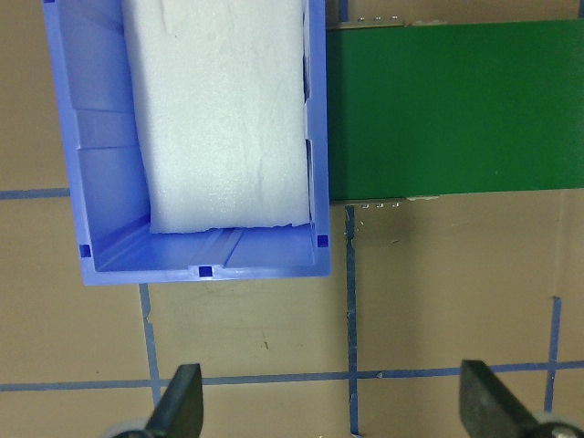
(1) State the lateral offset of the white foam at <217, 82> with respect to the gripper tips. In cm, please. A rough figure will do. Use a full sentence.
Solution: To line the gripper up with the white foam at <217, 82>, it needs to move 9 centimetres to the left.
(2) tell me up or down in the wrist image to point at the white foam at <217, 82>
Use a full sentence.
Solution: In the wrist camera image, pointing straight at the white foam at <217, 82> requires the gripper to move up.
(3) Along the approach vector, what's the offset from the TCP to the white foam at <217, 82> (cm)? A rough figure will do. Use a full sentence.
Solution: Along the gripper's pointing direction, the white foam at <217, 82> lies ahead of the fingertips by 27 centimetres.
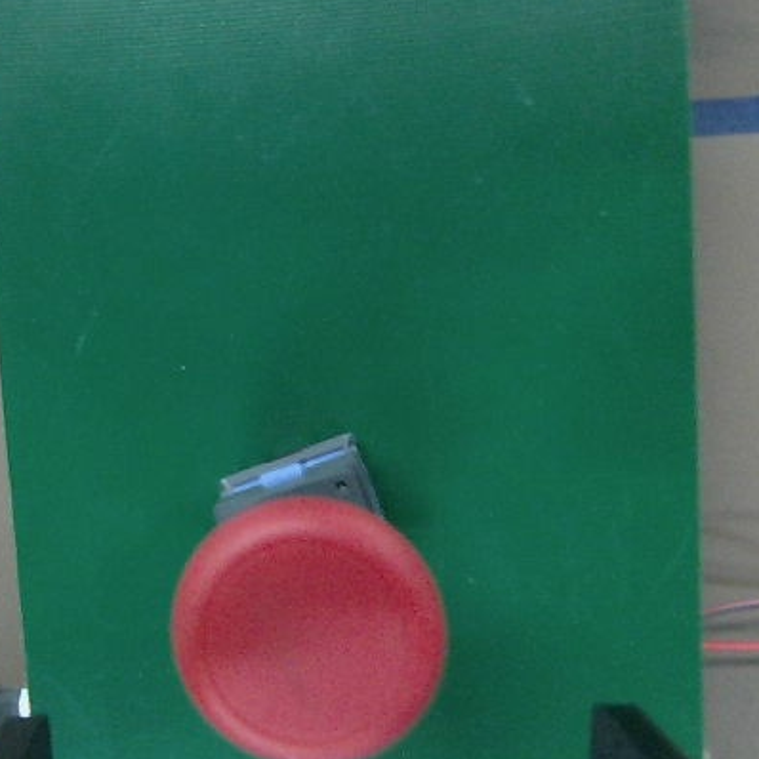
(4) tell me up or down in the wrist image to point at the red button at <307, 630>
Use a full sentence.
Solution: In the wrist camera image, pointing straight at the red button at <307, 630> requires the gripper to move up.
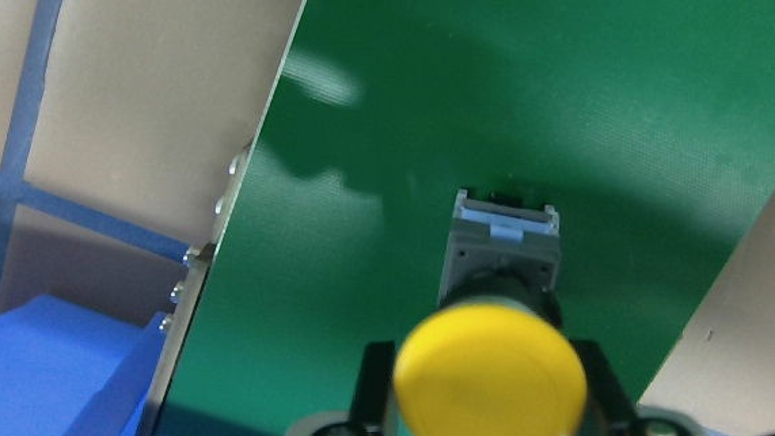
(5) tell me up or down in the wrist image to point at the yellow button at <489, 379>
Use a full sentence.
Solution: In the wrist camera image, pointing straight at the yellow button at <489, 379> requires the gripper to move up.
